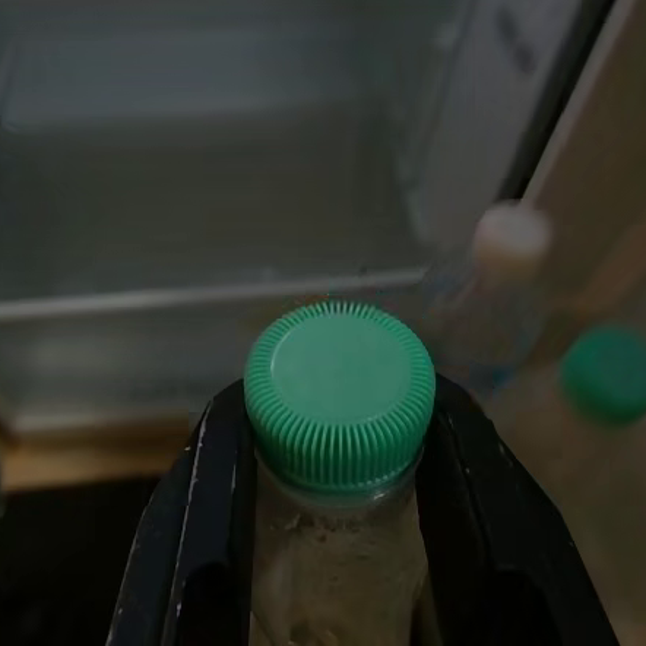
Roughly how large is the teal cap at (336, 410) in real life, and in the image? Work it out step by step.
True size ≈ 3.1 cm
Endpoints: (328, 495), (347, 303)
Apparent size = √((347 - 328)² + (495 - 303)²) = 193 px
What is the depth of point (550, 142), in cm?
29.7
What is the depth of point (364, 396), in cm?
8.4
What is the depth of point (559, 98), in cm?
30.5
